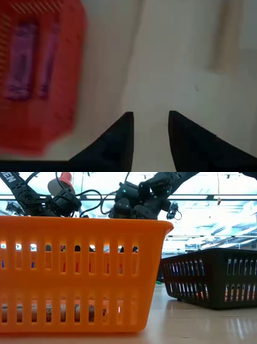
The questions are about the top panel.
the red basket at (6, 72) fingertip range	17.8 cm
